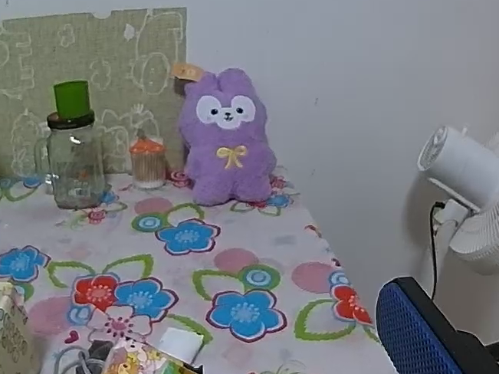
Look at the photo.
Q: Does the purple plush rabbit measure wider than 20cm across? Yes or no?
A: no
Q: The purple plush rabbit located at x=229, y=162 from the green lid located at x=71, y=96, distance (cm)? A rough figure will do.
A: 25
